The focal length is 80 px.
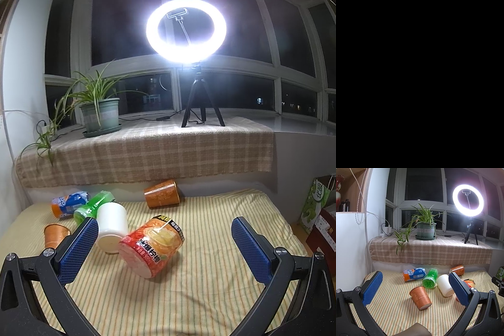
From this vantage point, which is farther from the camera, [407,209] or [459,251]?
[407,209]

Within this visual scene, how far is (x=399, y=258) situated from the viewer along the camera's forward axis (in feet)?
1.575

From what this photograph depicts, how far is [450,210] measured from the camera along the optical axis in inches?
40.62

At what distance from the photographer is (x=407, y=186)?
91.8cm

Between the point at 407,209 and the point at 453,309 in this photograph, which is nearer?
the point at 453,309

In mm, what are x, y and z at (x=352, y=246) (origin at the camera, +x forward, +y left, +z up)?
(320, 364, 27)

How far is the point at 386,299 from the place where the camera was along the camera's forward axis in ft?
0.936

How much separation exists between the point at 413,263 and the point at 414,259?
22 mm

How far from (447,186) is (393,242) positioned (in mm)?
1234

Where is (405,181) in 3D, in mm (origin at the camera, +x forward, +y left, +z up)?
(871, 204, 1099)

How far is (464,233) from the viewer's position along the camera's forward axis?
1166 millimetres

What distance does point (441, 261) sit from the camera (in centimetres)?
48.3

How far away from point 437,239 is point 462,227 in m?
0.908

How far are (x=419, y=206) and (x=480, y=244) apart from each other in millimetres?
938

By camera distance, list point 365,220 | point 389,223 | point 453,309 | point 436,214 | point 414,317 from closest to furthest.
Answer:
point 414,317
point 453,309
point 365,220
point 389,223
point 436,214

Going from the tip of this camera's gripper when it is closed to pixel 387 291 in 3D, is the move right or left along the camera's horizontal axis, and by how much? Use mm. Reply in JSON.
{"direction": "left", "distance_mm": 146}

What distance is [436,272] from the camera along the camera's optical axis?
16.95 inches

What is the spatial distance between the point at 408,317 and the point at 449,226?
4.096ft

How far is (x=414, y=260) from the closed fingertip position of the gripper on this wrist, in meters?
0.356

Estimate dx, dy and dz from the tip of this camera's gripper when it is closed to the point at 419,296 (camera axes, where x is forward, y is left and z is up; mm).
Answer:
(136, -9, -136)

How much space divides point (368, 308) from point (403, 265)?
34.1cm

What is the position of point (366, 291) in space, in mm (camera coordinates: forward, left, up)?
(61, 55, -42)

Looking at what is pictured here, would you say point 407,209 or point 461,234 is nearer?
point 407,209

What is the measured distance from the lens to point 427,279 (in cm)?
36.4

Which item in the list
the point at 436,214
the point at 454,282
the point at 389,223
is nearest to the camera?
the point at 454,282

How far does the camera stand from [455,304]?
27.4cm

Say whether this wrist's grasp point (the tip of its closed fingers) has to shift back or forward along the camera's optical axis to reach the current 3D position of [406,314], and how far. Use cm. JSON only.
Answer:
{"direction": "forward", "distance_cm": 10.1}
